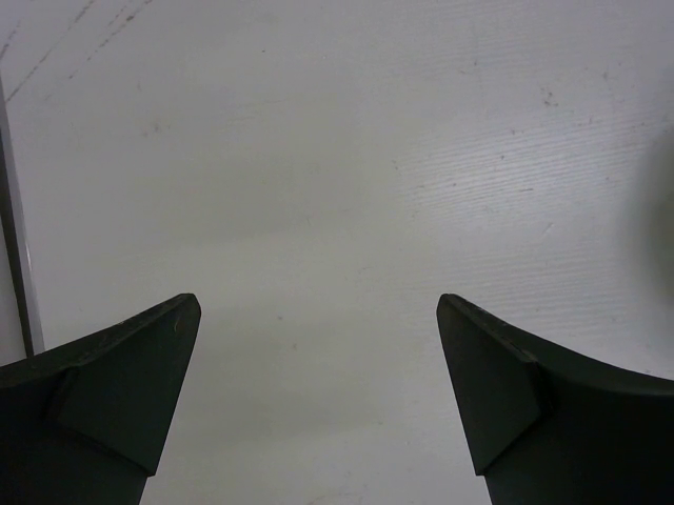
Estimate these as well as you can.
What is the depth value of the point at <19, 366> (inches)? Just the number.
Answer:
3.2
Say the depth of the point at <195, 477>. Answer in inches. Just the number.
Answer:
12.8
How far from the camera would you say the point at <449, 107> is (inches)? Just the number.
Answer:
11.8
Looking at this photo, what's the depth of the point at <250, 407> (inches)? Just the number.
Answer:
12.5
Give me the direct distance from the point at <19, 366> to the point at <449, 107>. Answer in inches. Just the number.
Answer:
11.7
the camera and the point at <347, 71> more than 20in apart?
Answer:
no
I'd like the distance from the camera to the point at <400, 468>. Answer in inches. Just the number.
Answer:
12.2
